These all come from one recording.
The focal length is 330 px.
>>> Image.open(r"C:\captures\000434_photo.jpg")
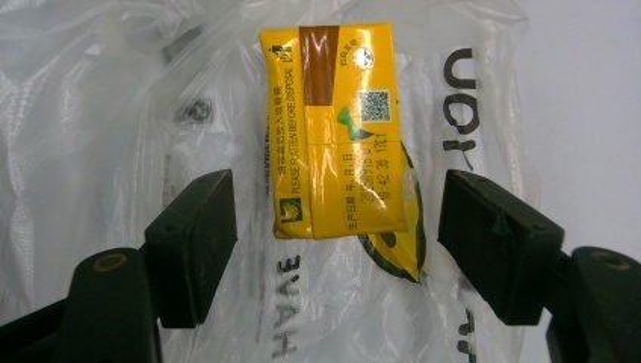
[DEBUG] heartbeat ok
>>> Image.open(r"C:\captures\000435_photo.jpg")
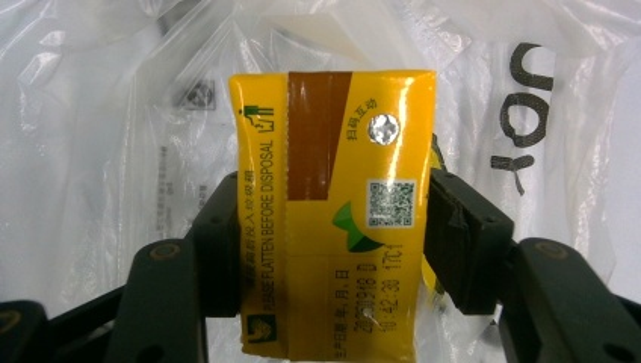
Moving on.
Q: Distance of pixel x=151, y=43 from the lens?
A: 15.0 cm
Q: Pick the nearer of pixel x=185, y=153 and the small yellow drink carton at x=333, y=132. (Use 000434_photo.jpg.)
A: the small yellow drink carton at x=333, y=132
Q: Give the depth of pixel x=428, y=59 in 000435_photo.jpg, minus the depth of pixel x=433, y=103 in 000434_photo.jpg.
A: -4.8 cm
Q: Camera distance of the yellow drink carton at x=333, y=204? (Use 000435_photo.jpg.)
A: 6.9 cm
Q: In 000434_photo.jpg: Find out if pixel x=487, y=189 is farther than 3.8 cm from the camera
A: yes
